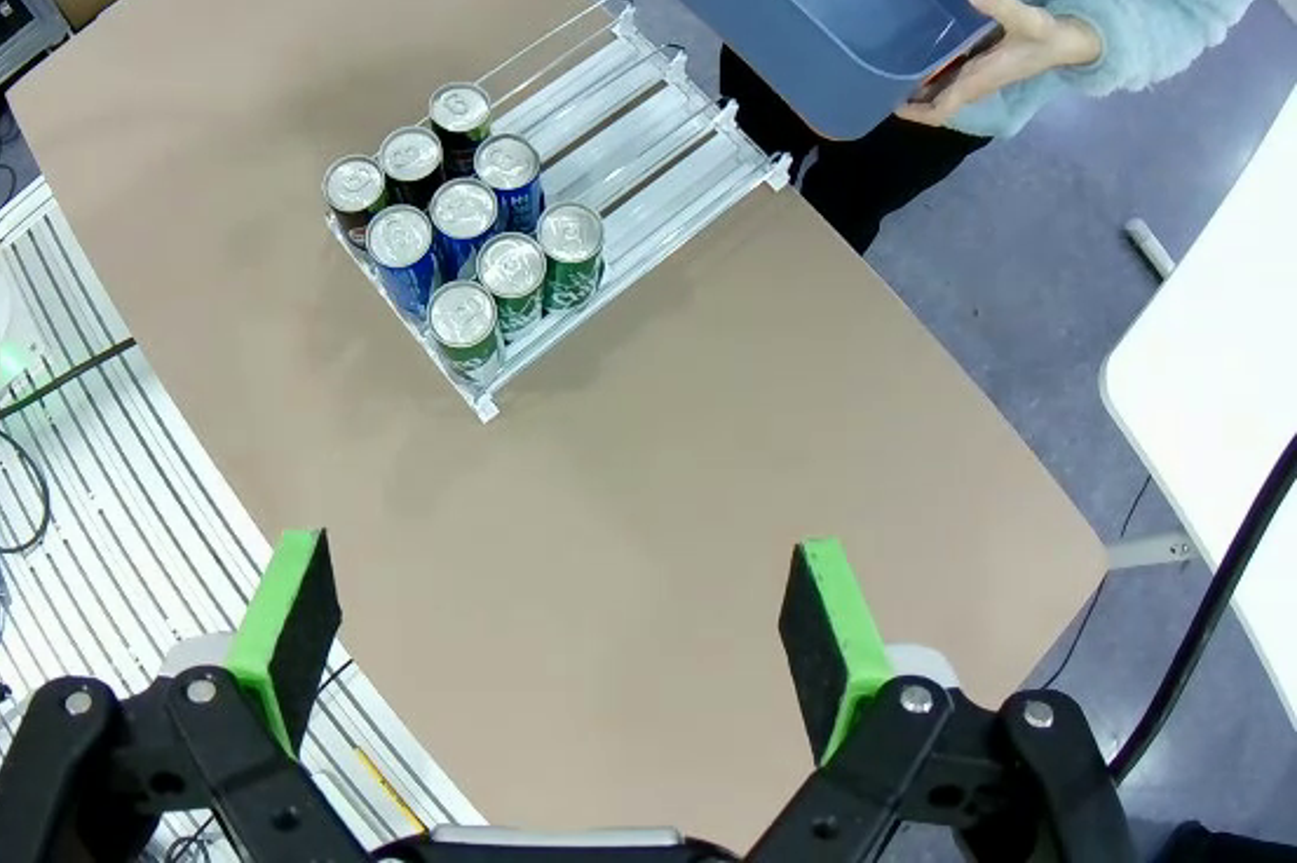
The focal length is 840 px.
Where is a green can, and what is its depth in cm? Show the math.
Location: (460, 313)
Opposite edges: (432, 333), (498, 333)
Size in pixels = 498 − 432 = 66 px
Real size ≈ 4.8 cm
Depth = focal length × real size ÷ size in pixels = 840 × 4.8 ÷ 66 = 61.1 cm
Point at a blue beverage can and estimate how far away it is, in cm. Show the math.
Location: (465, 212)
Opposite edges: (436, 234), (496, 221)
Size in pixels = √((496 − 436)² + (234 − 221)²) = 61 px
Real size ≈ 4.7 cm
Depth = focal length × real size ÷ size in pixels = 840 × 4.7 ÷ 61 = 64.7 cm
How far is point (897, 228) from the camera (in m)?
1.778
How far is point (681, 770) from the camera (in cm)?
63.9
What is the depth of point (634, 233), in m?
0.782
